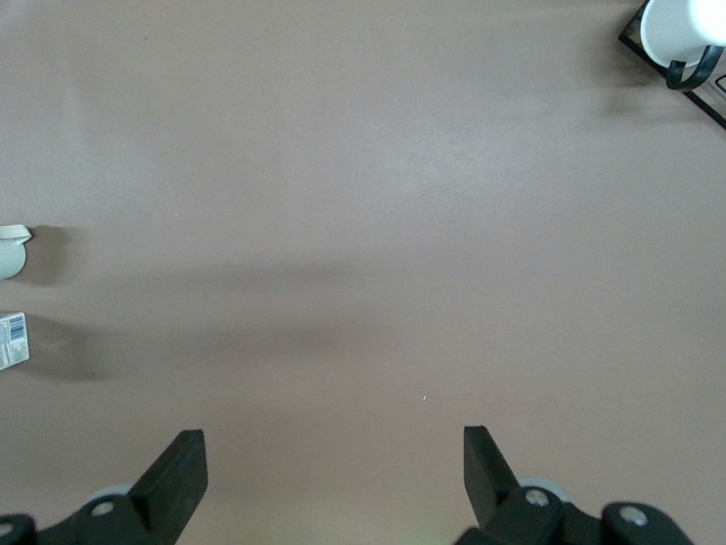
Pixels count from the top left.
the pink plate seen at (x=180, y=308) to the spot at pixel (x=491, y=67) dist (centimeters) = pink plate not found
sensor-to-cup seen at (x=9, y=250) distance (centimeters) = 59.3
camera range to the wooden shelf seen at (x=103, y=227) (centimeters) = no wooden shelf in view
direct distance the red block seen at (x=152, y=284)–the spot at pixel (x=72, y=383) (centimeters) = red block not visible
